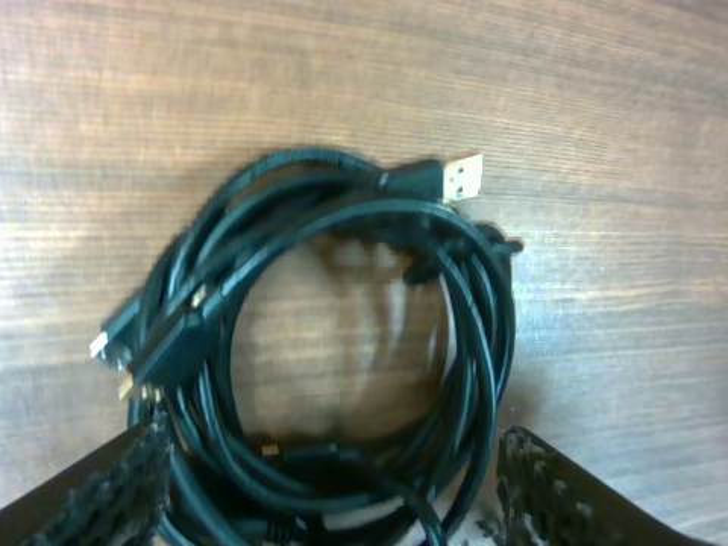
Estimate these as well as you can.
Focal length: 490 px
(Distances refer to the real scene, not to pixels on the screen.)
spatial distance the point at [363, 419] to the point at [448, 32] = 15.3 centimetres
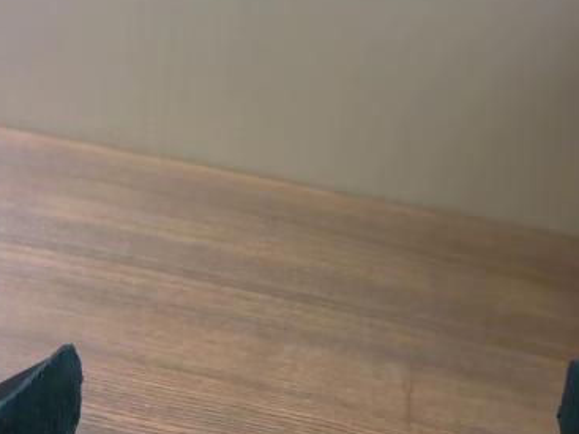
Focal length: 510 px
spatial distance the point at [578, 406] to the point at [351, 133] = 53.1 centimetres
